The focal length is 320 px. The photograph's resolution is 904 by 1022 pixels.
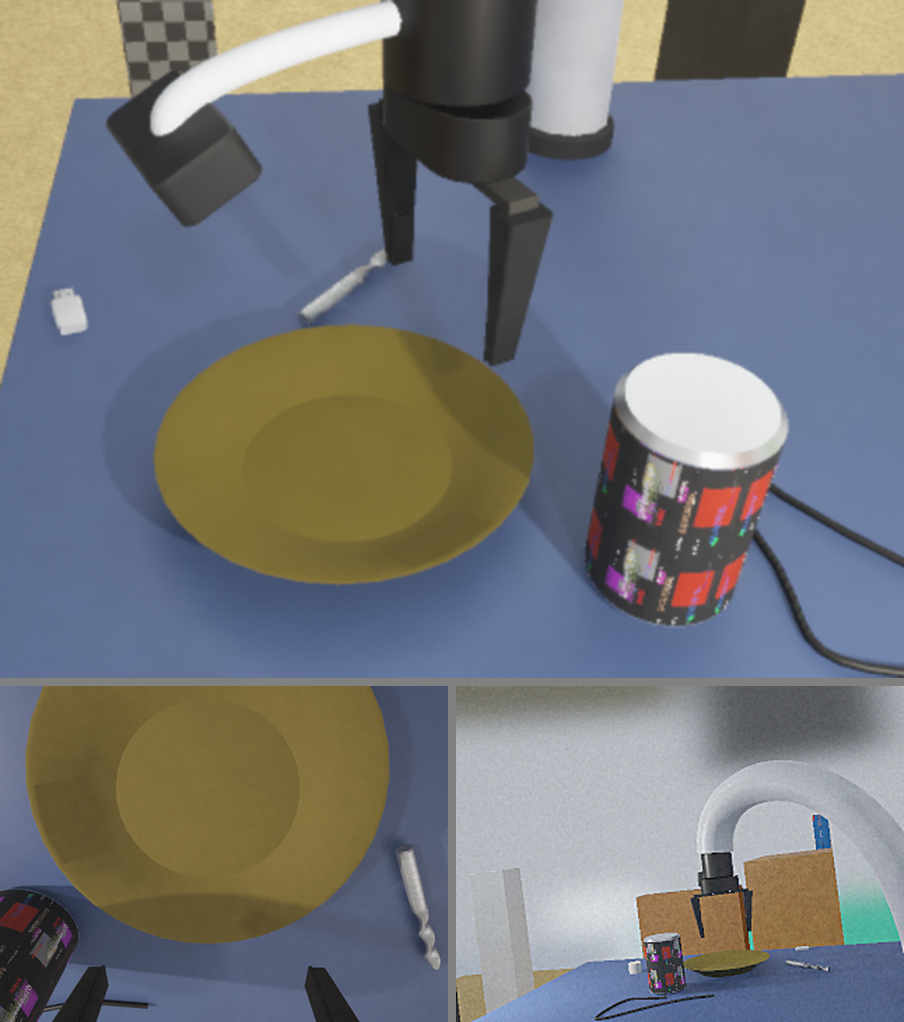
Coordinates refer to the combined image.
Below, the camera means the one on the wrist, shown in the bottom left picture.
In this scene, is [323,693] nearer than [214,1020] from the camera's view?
Yes

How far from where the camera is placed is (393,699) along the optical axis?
0.177m

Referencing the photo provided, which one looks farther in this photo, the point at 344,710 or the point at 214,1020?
the point at 214,1020

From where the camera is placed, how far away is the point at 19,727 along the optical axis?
0.570 ft

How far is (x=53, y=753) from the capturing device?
16.3 centimetres

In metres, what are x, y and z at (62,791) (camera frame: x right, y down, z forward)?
(-0.092, -0.035, 0.175)

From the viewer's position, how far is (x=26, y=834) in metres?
0.204

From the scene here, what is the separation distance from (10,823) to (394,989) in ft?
1.096

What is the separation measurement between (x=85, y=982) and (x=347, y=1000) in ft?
0.813

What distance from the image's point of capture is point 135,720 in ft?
0.558

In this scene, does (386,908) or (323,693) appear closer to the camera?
(323,693)

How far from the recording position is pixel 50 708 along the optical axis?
0.150 metres

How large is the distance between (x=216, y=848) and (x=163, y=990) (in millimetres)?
151

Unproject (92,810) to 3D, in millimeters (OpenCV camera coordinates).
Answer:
(-80, -26, 188)

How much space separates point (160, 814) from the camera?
0.647ft

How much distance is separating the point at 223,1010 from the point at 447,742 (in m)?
0.268

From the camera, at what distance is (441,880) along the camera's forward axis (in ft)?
0.769
